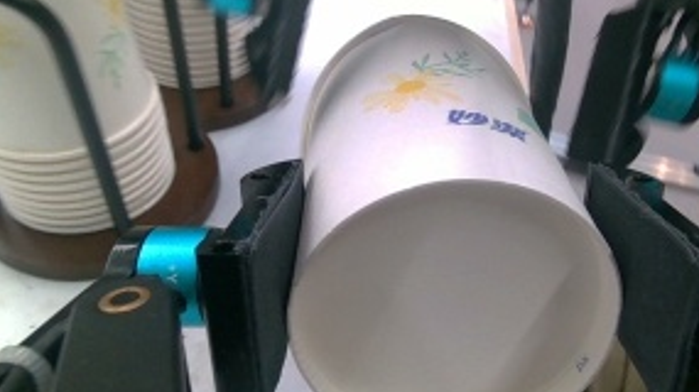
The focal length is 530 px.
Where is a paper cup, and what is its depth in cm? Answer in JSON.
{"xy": [457, 300], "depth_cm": 8.2}
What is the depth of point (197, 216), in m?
0.25
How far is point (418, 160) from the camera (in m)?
0.08
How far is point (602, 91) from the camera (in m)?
0.13
